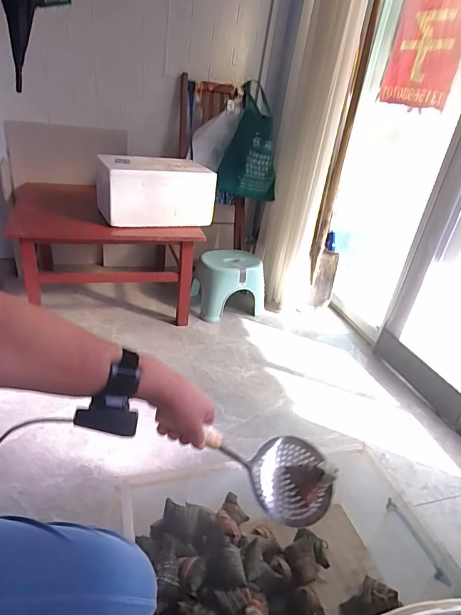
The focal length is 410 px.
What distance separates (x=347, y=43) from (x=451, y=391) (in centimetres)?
127.2

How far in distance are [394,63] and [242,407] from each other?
146.8cm

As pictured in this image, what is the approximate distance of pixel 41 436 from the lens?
1116 millimetres

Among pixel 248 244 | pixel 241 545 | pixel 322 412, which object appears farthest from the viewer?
pixel 248 244

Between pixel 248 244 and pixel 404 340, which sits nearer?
pixel 404 340

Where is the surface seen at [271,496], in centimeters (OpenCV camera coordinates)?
(7.2, 33.6, 71.0)

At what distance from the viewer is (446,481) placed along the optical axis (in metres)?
1.178

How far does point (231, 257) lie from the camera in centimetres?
186.1

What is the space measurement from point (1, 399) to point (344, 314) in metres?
1.484

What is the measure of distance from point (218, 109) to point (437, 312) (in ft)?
4.407

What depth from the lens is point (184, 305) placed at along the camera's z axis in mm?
1769

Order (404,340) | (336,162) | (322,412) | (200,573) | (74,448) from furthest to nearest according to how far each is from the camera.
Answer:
(336,162), (404,340), (322,412), (74,448), (200,573)

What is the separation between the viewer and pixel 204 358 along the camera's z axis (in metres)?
1.539

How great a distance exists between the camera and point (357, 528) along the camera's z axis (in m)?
0.991

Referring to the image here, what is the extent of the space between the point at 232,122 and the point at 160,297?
947 millimetres

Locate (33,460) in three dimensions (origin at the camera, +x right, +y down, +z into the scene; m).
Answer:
(-0.517, 0.401, 1.032)

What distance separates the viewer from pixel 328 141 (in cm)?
182.7

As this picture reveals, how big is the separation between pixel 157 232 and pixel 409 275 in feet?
3.160

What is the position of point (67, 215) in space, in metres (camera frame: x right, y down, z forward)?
(-0.652, -0.365, 1.616)

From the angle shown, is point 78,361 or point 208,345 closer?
point 78,361

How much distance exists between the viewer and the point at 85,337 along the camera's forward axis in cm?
43.4

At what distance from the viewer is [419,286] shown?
1.550 meters

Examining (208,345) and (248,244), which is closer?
(208,345)
